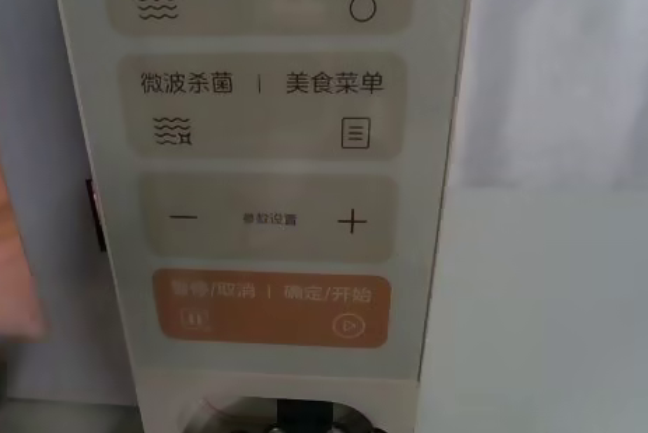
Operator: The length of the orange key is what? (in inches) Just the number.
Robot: 2.3
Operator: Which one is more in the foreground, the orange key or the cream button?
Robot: orange key
